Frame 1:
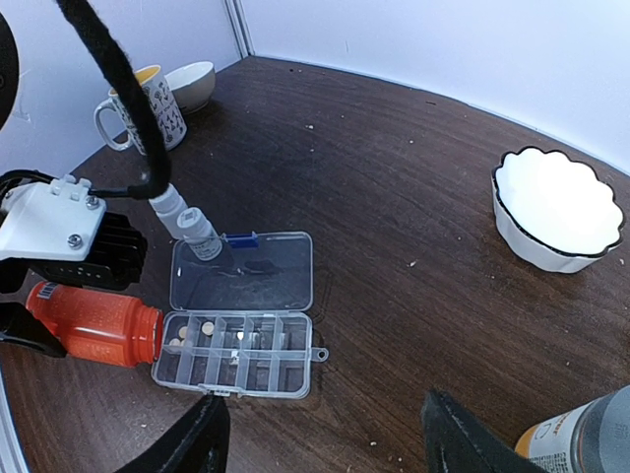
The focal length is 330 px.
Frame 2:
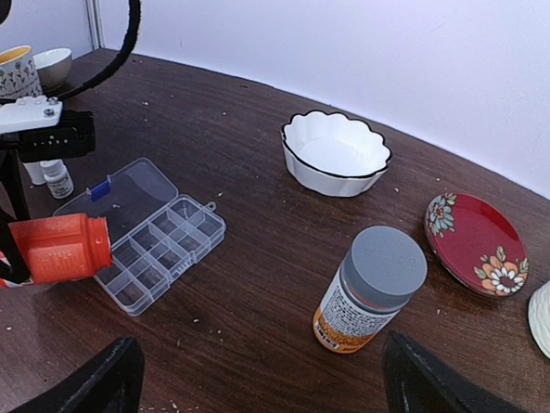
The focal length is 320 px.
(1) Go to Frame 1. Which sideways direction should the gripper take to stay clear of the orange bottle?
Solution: Right.
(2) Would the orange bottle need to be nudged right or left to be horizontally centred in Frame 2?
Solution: Right.
